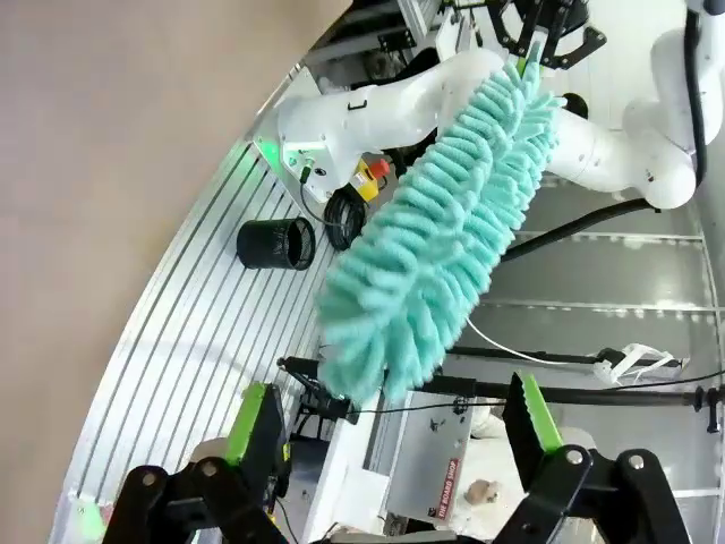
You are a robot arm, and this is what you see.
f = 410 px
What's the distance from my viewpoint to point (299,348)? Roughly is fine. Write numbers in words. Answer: eighty centimetres
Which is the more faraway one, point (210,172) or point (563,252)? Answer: point (563,252)
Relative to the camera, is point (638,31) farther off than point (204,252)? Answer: yes
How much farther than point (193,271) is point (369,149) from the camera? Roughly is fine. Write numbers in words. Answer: thirteen centimetres
